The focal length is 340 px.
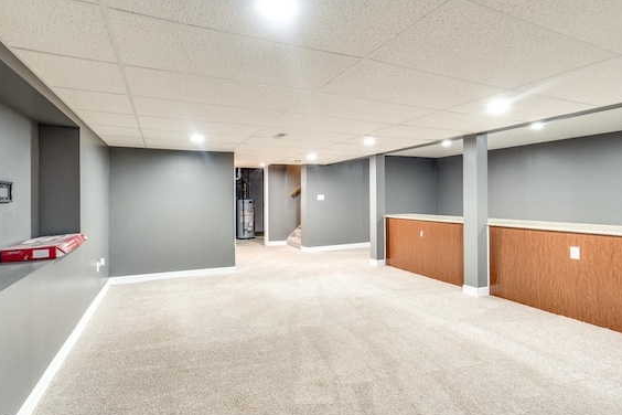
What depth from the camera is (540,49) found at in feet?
5.98

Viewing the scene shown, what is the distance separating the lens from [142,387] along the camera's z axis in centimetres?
232

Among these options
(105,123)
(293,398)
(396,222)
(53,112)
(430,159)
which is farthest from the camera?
(430,159)

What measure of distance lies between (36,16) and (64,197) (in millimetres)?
2217

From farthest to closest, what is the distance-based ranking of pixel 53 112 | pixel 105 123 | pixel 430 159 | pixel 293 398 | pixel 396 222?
pixel 430 159, pixel 396 222, pixel 105 123, pixel 53 112, pixel 293 398

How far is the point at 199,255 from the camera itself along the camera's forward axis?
571 centimetres

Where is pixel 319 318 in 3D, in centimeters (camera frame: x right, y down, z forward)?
(9, 118, 362)

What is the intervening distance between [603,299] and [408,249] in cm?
285

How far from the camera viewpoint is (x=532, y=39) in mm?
1710

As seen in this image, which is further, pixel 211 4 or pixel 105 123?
pixel 105 123

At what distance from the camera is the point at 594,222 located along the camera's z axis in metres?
4.98

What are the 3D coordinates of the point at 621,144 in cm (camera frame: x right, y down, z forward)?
(431, -88, 462)

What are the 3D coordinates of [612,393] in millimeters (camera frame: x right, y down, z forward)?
(1932, 1188, 2181)

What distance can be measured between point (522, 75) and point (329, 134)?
2.33 metres

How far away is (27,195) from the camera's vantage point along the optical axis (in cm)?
284

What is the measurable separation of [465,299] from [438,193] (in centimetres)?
425

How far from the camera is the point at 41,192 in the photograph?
3.09 meters

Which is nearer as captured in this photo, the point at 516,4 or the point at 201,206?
the point at 516,4

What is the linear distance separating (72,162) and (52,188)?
0.29m

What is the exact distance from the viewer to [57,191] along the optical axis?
3162 mm

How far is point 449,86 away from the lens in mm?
2446

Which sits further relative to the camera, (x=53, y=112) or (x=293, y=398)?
(x=53, y=112)

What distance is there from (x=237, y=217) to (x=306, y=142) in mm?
6373
